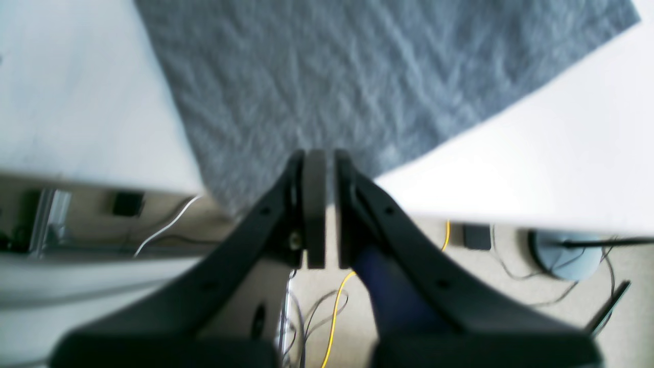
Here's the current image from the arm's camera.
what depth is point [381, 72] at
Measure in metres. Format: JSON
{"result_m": 0.187}

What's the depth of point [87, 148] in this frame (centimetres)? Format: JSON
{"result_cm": 18.5}

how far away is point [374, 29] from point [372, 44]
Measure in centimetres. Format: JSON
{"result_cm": 1.1}

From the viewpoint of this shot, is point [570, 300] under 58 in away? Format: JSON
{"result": true}

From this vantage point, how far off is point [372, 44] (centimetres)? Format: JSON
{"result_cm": 19.0}

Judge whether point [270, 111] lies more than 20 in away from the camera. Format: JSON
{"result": false}

